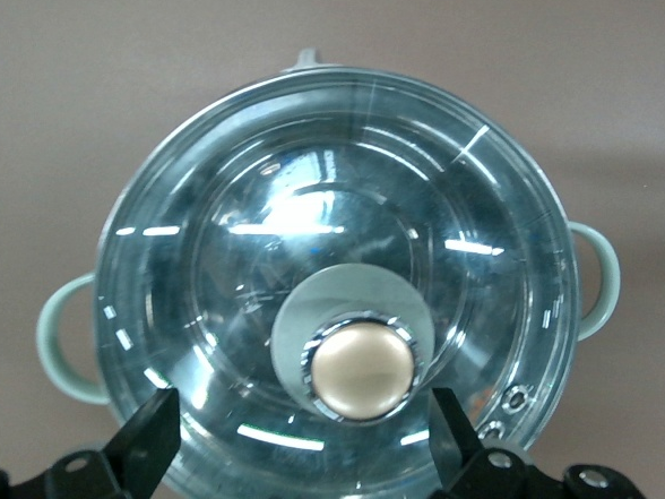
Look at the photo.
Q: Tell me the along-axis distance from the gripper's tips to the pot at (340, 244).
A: 4.5 centimeters
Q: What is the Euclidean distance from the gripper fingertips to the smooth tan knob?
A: 2.7 centimeters
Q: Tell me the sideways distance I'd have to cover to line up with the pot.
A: 1.4 centimeters right
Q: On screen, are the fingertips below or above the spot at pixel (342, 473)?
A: above
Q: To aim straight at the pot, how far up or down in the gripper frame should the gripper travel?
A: 5.3 centimeters up
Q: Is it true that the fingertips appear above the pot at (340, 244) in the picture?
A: no
